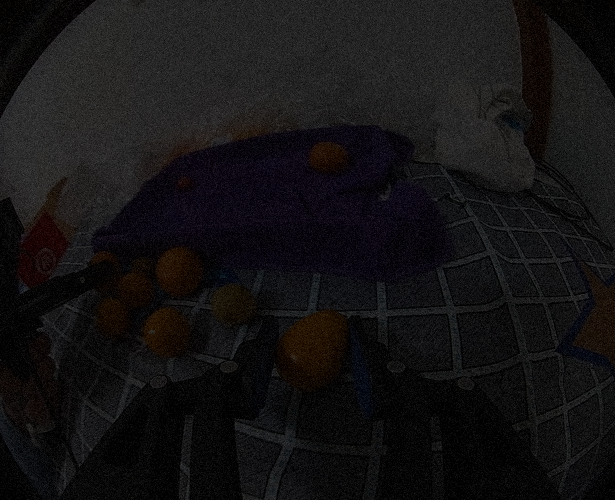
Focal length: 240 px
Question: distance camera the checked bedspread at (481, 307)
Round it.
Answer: ~12 centimeters

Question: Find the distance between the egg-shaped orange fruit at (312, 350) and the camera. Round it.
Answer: ~10 centimeters

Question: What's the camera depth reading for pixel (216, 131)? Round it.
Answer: ~37 centimeters

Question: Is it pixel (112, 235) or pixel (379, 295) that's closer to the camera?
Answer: pixel (379, 295)

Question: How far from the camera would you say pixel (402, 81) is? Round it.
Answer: ~28 centimeters

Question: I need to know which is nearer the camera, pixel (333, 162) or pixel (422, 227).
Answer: pixel (422, 227)

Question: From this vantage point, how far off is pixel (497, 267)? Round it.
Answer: ~12 centimeters

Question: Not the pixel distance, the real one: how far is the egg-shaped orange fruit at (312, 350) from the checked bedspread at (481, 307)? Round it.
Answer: ~10 centimeters

